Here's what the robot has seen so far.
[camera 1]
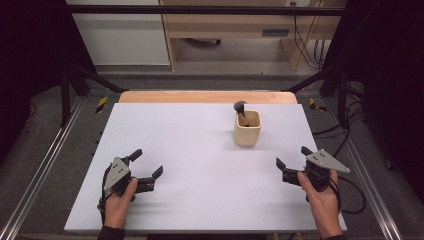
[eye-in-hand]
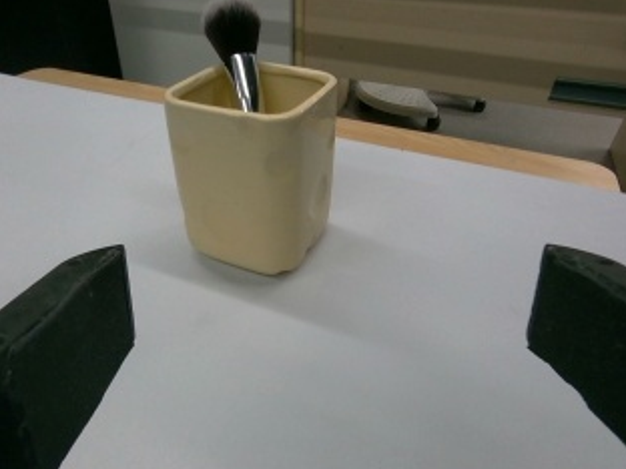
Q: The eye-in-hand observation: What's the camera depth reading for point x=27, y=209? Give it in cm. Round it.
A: About 33 cm.
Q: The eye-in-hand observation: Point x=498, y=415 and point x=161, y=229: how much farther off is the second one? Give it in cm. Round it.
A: About 11 cm.
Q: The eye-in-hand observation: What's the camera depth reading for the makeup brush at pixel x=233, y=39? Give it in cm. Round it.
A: About 25 cm.
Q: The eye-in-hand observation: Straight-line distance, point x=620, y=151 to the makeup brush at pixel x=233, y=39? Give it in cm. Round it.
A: About 183 cm.
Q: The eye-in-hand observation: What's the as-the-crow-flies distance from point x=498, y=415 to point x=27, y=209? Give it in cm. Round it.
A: About 35 cm.
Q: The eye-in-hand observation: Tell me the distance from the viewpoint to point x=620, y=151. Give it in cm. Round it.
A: About 164 cm.
